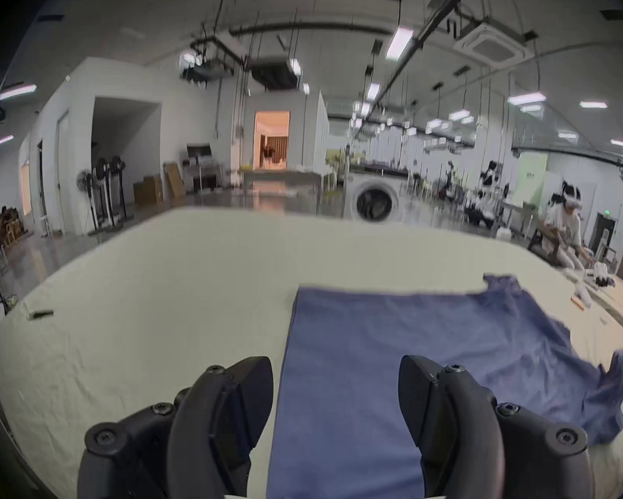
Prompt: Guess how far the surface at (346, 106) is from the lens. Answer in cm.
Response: 699.4 cm

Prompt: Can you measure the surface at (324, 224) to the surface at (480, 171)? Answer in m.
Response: 7.026 m

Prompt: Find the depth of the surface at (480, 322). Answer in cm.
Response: 34.1 cm

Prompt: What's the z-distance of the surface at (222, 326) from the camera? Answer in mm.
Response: 341 mm

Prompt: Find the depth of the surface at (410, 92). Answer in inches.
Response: 247.8 in

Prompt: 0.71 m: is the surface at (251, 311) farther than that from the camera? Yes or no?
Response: no

